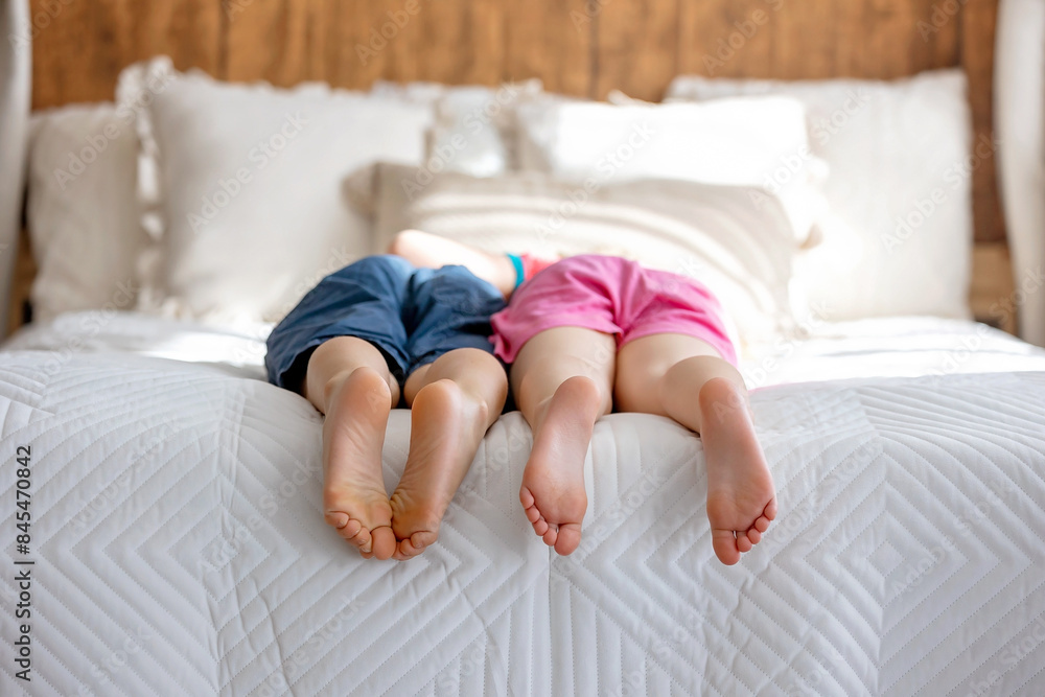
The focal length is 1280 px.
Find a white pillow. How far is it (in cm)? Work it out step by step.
Location: (612, 228)
Edge pixels: (377, 187), (791, 259)
Apparent size = √((791 - 377)² + (259 - 187)²) = 420 px
Physical size ≈ 61.5 cm
Distance = focal length · physical size / apparent size = 1280 · 61.5 / 420 = 187.4 cm
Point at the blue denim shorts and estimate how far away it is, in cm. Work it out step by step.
Location: (386, 316)
Edge pixels: (269, 337), (503, 297)
Apparent size = √((503 - 269)² + (337 - 297)²) = 237 px
Physical size ≈ 26.8 cm
Distance = focal length · physical size / apparent size = 1280 · 26.8 / 237 = 144.7 cm
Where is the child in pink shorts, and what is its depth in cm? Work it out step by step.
Location: (629, 370)
Edge pixels: (527, 282), (763, 531)
Apparent size = √((763 - 527)² + (531 - 282)²) = 343 px
Physical size ≈ 34.5 cm
Distance = focal length · physical size / apparent size = 1280 · 34.5 / 343 = 128.7 cm
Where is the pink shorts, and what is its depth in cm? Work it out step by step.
Location: (609, 304)
Edge pixels: (494, 315), (720, 306)
Apparent size = √((720 - 494)² + (315 - 306)²) = 226 px
Physical size ≈ 24.9 cm
Distance = focal length · physical size / apparent size = 1280 · 24.9 / 226 = 141.0 cm
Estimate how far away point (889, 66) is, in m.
2.378
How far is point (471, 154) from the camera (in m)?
2.117
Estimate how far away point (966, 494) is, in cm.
116.6
